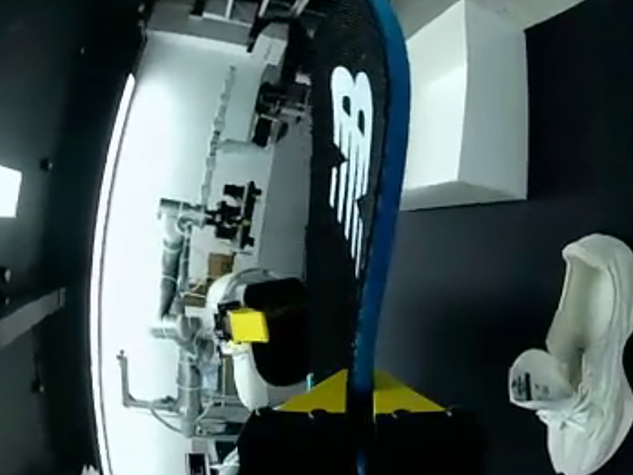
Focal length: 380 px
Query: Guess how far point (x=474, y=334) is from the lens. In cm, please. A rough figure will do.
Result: 58cm
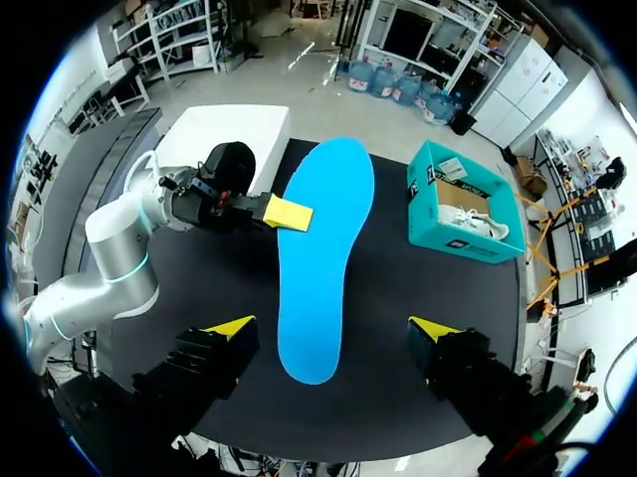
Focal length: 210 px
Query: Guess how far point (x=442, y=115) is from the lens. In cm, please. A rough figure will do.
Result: 191cm
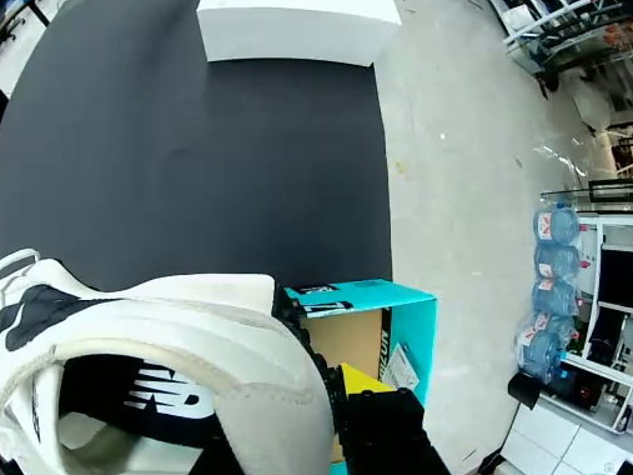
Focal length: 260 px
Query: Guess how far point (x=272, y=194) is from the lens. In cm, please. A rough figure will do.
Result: 40cm
